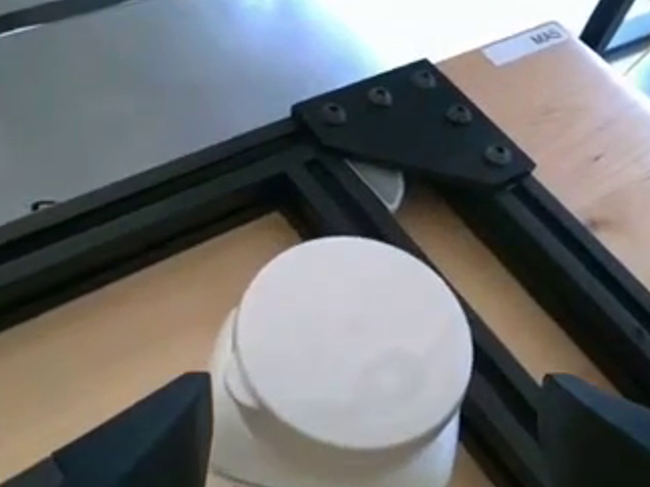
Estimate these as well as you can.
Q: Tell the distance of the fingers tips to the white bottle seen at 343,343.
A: 1.3 centimeters
